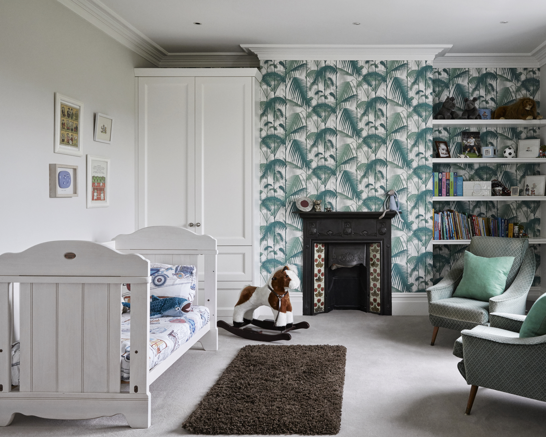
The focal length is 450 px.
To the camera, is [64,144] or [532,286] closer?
[64,144]

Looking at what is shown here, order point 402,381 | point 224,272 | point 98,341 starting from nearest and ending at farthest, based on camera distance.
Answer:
point 98,341 → point 402,381 → point 224,272

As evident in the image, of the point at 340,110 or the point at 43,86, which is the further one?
the point at 340,110

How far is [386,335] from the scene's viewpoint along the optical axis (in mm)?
3850

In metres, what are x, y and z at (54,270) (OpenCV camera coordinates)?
(-1.07, 0.25, 2.21)

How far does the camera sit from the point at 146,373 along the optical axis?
2.19 meters

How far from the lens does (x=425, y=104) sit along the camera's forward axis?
4.53 m

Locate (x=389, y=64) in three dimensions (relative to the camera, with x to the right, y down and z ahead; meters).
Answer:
(1.17, -1.54, 4.53)

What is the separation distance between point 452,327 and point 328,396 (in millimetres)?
1398

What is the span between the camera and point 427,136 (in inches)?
179

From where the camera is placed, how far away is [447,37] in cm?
418

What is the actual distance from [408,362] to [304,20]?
280cm

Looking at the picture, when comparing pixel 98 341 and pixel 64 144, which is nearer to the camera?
pixel 98 341

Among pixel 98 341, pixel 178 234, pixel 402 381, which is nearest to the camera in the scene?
pixel 98 341

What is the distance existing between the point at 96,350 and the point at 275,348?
5.13ft

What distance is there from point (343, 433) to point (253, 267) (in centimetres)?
230

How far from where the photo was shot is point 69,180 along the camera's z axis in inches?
126

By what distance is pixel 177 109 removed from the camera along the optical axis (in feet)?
14.2

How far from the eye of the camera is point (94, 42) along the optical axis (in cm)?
358

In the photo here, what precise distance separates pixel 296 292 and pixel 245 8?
2.64 meters

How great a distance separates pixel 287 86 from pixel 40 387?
11.2 feet

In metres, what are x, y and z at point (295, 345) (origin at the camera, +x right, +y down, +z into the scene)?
(0.18, 0.99, 3.51)

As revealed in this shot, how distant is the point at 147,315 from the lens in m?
2.19
